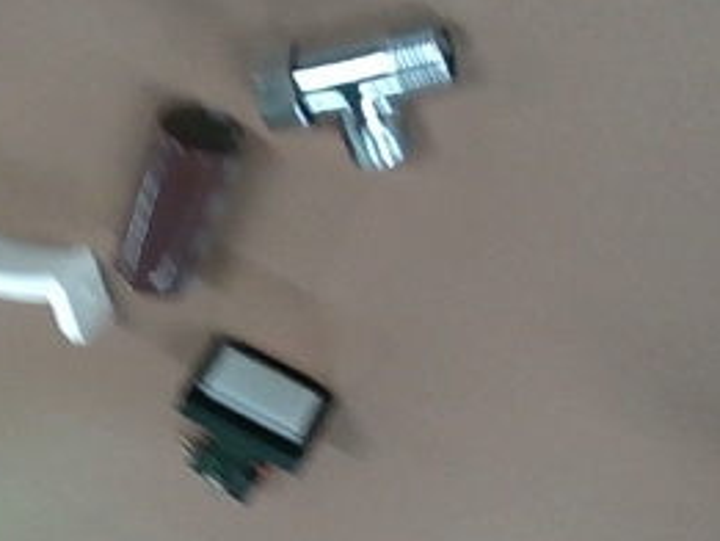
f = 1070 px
Input: the spot near 252,407 further from lens than the chrome fitting near 368,89
Reply YES or NO.
Output: YES
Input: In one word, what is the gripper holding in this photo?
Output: Nothing
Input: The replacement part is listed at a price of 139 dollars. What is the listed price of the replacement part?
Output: The replacement part is listed at 139 dollars.
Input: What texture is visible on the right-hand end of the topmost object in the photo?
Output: Ridged screw threads
Input: Next, the distance between the point at 613,263 and the spot near 252,407. Use metres. Just the number.
Output: 0.131
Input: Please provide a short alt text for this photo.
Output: A chrome T-shaped fitting, a dark red cylindrical object, a small green and black device and a white curved item lie on a plain brownish surface.
